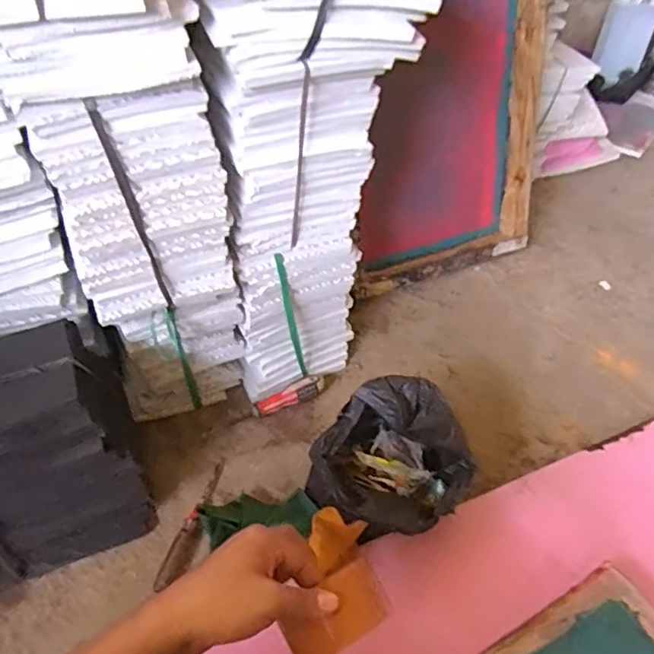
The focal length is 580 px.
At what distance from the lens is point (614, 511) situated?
71.3cm

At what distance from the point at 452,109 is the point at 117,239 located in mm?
596

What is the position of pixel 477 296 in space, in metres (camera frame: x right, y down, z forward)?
(0.253, -0.051, 0.982)

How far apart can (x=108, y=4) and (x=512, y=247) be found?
0.77 meters

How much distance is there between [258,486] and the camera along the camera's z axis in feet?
2.43

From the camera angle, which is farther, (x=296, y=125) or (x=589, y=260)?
(x=589, y=260)

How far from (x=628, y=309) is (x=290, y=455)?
2.069 ft

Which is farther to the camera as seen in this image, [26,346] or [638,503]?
[638,503]

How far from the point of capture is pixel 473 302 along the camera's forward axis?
0.98m

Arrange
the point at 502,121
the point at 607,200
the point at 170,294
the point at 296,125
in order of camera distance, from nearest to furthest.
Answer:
the point at 296,125 < the point at 170,294 < the point at 502,121 < the point at 607,200

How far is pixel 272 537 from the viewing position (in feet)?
1.51

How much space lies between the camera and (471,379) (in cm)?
89.1

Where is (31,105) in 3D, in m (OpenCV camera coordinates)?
(-0.240, -0.180, 0.474)

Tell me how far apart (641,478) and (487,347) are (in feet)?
0.94

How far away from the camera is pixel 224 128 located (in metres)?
0.57

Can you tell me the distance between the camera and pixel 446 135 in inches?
37.41

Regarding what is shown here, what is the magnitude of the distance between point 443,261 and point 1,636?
799 millimetres

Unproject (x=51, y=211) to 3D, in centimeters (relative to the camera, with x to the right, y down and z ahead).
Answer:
(-30.2, -12.7, 63.9)

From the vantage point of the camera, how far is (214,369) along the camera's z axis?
2.671 ft

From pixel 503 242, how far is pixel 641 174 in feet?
1.38

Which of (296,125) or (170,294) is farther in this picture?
(170,294)

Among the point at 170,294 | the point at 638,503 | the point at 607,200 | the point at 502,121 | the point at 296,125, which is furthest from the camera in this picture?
the point at 607,200

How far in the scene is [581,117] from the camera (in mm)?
1160
